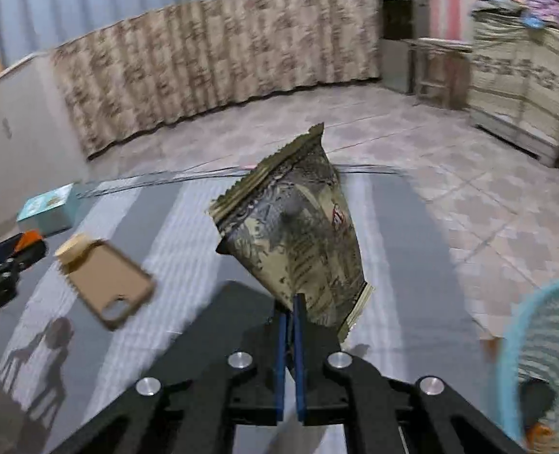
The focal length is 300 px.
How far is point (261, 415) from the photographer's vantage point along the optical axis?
0.064m

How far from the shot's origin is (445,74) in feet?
6.550

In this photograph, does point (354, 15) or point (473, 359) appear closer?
point (473, 359)

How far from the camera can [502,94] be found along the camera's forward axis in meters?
1.365

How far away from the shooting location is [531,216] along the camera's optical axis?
0.978m

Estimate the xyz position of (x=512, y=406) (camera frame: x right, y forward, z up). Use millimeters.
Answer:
(167, 134, -131)

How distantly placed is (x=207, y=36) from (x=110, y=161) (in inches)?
46.69

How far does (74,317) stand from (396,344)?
33.7 centimetres

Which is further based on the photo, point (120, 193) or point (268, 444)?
point (120, 193)

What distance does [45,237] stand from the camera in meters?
0.396

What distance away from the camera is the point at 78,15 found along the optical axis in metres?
1.338

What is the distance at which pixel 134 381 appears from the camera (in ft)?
0.707

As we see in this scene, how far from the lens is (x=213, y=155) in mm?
1671

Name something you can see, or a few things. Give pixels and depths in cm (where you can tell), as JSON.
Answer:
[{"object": "orange cup", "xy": [29, 238]}, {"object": "crinkled olive-and-black snack bag", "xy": [296, 236], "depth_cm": 12.0}, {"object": "tan phone case", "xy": [113, 289], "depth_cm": 29.8}]

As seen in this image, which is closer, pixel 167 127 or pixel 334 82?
pixel 167 127

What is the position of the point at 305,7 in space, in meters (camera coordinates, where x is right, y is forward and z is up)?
(0.206, 2.042, 1.877)

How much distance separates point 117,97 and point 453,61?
2.693 m
